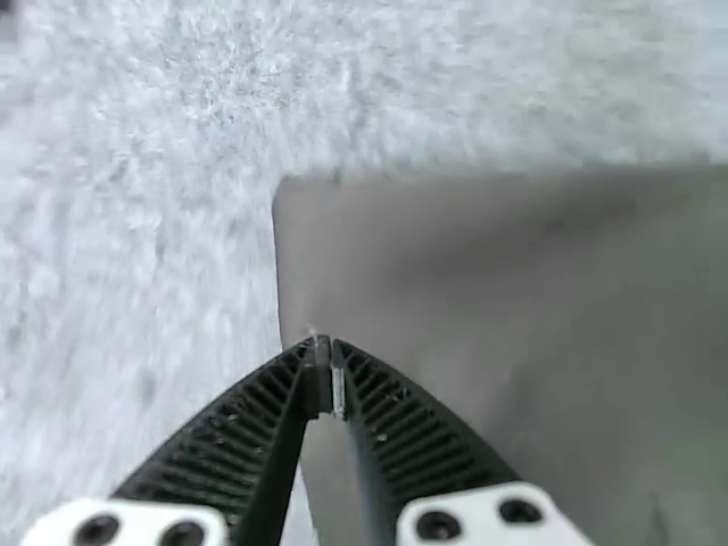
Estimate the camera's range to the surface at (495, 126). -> The camera is 18.9 centimeters from the surface at (495, 126).
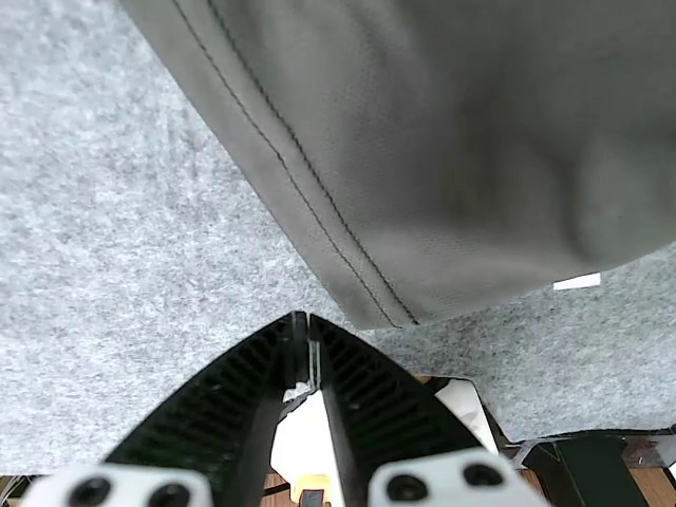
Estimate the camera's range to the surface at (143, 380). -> The camera is 20.5 centimeters from the surface at (143, 380).
